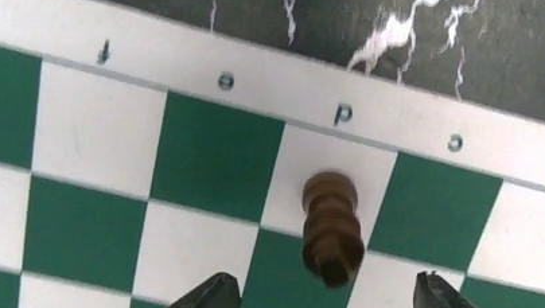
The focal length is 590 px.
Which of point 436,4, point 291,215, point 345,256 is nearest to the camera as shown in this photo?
point 345,256

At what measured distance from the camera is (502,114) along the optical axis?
180 millimetres

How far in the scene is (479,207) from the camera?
18.9cm

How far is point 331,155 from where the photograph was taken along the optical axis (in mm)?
188

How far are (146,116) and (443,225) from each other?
0.102 meters

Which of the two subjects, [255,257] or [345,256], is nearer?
[345,256]

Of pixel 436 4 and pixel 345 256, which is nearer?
pixel 345 256

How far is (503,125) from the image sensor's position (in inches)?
7.13

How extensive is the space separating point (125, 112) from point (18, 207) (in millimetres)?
49

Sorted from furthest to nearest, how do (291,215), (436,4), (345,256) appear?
(291,215), (436,4), (345,256)

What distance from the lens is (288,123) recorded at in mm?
186

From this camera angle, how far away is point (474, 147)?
18.4 cm

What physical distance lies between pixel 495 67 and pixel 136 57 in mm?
109

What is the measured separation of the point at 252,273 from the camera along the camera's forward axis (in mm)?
201

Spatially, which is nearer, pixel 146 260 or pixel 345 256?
pixel 345 256

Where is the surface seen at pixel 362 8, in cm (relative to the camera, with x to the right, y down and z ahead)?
(2.7, -4.3, 17.6)

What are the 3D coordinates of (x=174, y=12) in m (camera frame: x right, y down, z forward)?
(-0.028, -0.041, 0.181)

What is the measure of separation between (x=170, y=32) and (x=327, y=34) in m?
0.046

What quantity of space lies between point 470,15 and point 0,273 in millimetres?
175

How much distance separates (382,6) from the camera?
176 mm

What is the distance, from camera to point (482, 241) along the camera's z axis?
192mm

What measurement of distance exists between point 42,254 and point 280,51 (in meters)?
0.105

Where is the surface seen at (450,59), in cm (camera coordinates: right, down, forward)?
(5.5, -2.9, 17.8)
